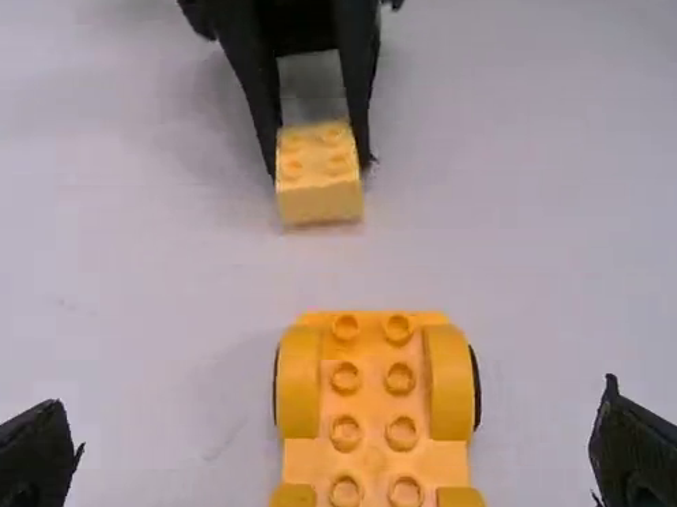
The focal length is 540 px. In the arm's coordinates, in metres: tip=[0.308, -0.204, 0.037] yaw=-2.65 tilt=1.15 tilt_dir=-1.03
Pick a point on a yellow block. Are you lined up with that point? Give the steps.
Yellow block: at (320, 188)
Going straight down, the gripper lands at: (353, 500)
Error right in the image ≈ -0.009 m
Error up in the image ≈ 0.109 m
Image right, in the arm's axes = (cos(yaw), sin(yaw)) = (cos(-2.65), sin(-2.65)) = (-0.882, -0.472)
Image up, in the arm's axes = (-sin(yaw), cos(yaw)) = (0.472, -0.882)
Move = error right * image right + error up * image up = -0.009 * (-0.882, -0.472) + 0.109 * (0.472, -0.882) = (0.059, -0.092) m
Target = tip + move = (0.308, -0.204) + (0.059, -0.092) = (0.367, -0.296) m
Length of the move = sqrt(0.059^2 + (-0.092)^2) = 0.109 m
Lined up (within 0.02 m)? 0.109 >= 0.02, so no
